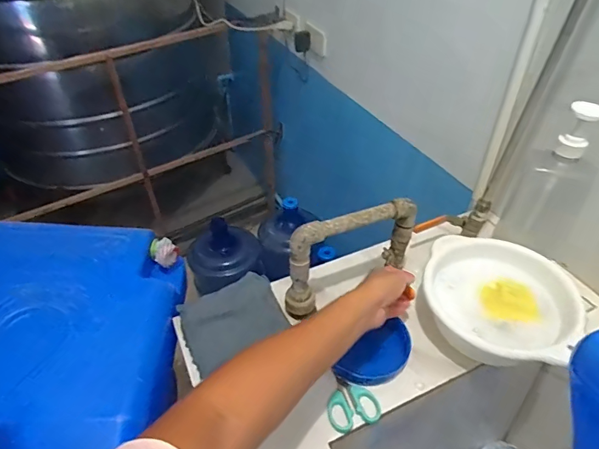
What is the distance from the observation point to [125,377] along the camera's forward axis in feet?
1.933

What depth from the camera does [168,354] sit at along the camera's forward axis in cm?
61.4

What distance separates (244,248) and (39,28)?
1.195 m

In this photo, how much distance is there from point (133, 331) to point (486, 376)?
68.9 centimetres

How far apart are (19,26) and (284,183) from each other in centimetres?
117.3

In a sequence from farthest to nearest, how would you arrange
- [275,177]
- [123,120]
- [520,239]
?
1. [275,177]
2. [123,120]
3. [520,239]

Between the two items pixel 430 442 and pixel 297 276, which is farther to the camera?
pixel 430 442

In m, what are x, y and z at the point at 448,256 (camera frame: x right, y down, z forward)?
(0.223, 0.049, 0.627)

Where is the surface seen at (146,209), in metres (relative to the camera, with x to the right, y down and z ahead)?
(-0.643, -0.061, 1.770)

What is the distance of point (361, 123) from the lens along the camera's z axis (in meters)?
1.323

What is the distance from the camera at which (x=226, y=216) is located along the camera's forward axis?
6.742ft

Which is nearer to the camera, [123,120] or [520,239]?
[520,239]

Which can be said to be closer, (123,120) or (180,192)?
(123,120)

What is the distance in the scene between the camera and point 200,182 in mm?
1924

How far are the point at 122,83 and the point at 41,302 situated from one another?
1.101 metres

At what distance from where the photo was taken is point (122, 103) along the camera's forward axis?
58.98 inches

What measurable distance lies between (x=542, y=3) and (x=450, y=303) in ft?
1.515

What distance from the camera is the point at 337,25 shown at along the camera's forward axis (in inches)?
50.78

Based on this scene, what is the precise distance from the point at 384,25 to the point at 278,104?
67.5 cm

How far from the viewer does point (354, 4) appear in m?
1.234

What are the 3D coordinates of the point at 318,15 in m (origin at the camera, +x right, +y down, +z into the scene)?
(0.058, -0.644, 1.324)

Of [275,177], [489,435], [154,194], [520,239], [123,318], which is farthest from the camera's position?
[275,177]

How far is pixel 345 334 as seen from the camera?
0.437 meters
